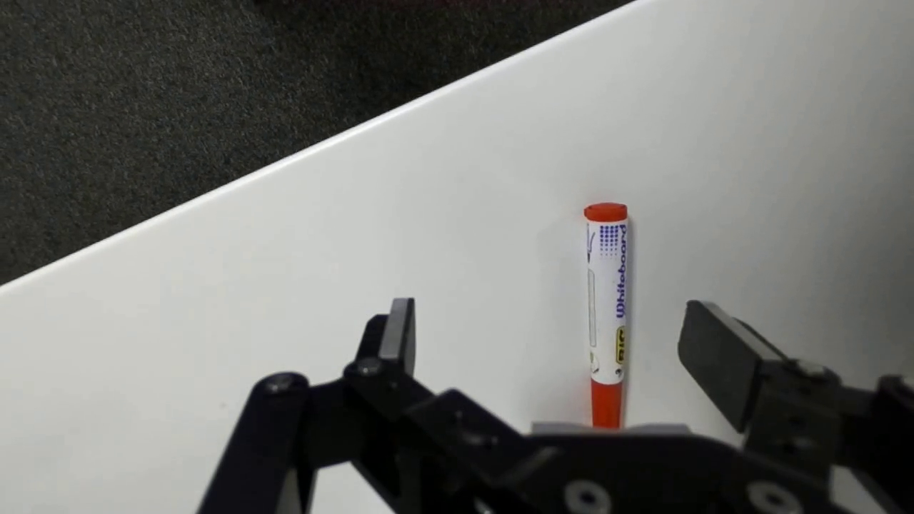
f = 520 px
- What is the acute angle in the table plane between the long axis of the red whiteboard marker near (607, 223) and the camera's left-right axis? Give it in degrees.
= 84
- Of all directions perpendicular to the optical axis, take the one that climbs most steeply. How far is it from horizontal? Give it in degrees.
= 16
